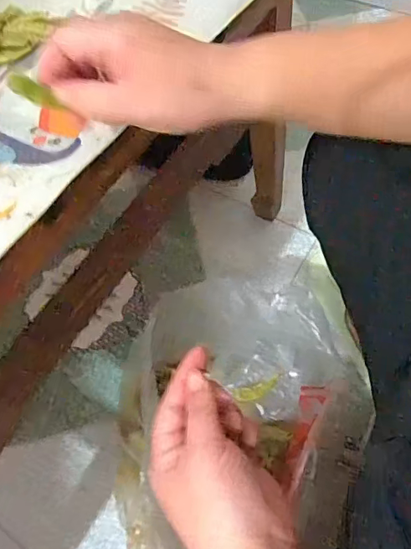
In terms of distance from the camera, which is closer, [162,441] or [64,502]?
[162,441]

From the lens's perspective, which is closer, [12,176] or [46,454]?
[12,176]

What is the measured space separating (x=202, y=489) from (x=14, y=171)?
22.1 cm

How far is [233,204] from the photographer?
0.905 meters

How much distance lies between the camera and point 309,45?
27.4cm

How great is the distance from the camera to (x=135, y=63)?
25.0 cm

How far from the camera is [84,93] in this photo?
0.854ft

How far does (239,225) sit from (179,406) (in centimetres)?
60.4

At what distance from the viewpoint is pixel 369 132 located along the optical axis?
1.012ft

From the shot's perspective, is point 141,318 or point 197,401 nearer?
point 197,401

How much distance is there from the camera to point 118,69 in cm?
25.3

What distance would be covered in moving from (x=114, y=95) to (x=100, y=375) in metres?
0.596

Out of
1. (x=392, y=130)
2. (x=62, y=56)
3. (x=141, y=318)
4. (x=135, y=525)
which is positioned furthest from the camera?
(x=141, y=318)

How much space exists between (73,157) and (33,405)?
0.520 meters

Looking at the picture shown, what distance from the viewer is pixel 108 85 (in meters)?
0.255

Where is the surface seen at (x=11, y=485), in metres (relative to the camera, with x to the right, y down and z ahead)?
(-0.253, 0.268, 0.729)

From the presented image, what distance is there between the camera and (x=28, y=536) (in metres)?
0.708

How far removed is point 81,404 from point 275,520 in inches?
20.61

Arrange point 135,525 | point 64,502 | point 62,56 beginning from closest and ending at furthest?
1. point 62,56
2. point 135,525
3. point 64,502

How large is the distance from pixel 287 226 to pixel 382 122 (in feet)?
1.937

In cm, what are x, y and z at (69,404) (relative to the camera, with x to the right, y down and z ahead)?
(-19.1, 17.6, 75.9)

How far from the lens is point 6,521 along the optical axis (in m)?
0.709

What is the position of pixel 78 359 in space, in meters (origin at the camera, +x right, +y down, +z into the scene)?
(-0.189, 0.121, 0.792)
